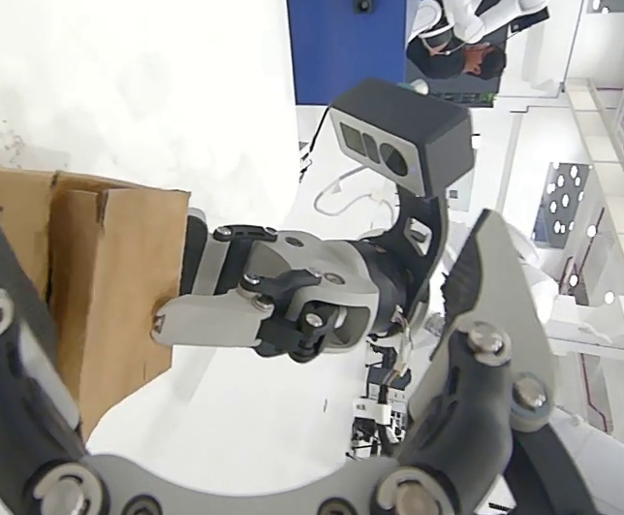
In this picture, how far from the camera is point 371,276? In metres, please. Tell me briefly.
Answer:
The camera is 0.267 metres from point 371,276.
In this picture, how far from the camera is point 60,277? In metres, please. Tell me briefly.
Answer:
The camera is 0.146 metres from point 60,277.
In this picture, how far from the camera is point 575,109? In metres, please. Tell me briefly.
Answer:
The camera is 6.802 metres from point 575,109.
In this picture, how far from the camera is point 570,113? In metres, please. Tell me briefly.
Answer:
The camera is 6.721 metres from point 570,113.
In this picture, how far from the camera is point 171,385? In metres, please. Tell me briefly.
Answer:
The camera is 0.376 metres from point 171,385.
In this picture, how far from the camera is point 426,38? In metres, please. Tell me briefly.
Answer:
The camera is 2.298 metres from point 426,38.
